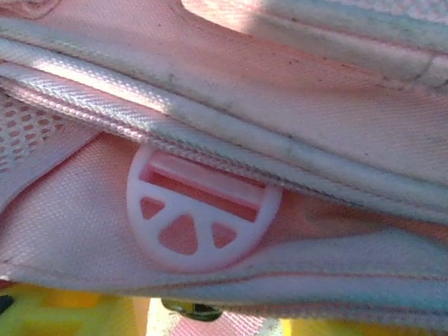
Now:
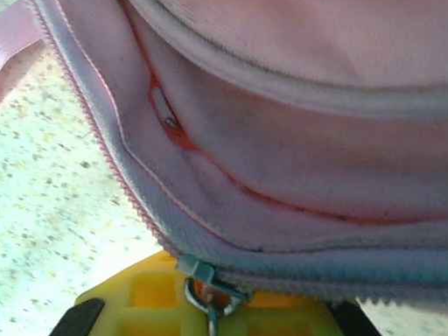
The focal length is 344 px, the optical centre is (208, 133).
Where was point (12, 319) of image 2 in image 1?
out of view
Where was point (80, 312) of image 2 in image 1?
on the gripper
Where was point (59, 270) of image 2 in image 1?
out of view
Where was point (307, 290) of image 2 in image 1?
on the gripper
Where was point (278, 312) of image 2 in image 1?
on the gripper
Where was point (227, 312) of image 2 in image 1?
on the gripper
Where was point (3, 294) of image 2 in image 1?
out of view
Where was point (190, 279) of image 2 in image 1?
on the gripper
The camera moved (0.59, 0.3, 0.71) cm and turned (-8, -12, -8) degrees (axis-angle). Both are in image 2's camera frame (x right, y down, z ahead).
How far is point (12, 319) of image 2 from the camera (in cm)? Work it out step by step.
Same point in image 1: out of view, so can't triangulate
Depth by eye ≈ 17.5 cm
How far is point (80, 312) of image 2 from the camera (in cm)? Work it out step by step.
Same point in image 1: it moves with the camera, so can't triangulate
Depth by eye ≈ 5.9 cm
